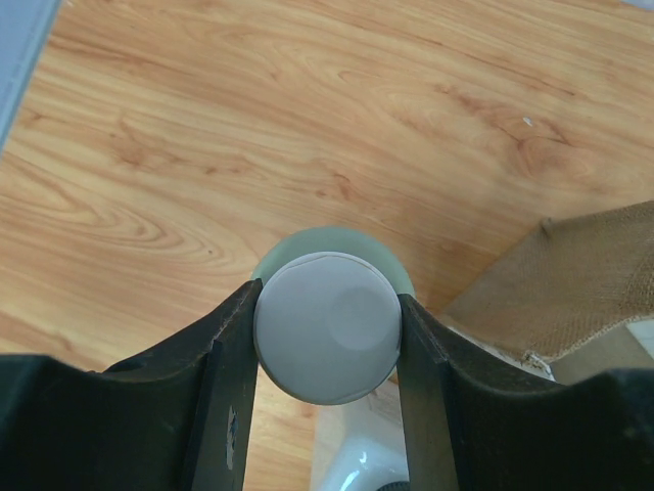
Q: Give me the depth of the round grey-white cap near x=327, y=327. (Unit: millimeters) Leave out the unit.
A: 124
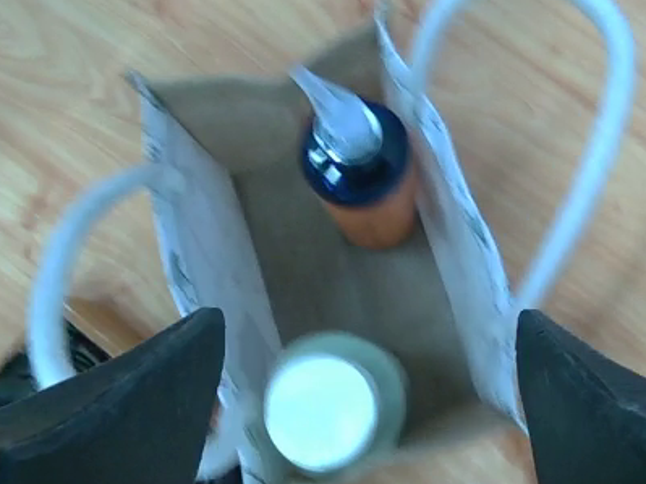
Q: Give me the depth of the spot at pixel x=366, y=266. (Unit: millimeters) Leave out the unit.
A: 429
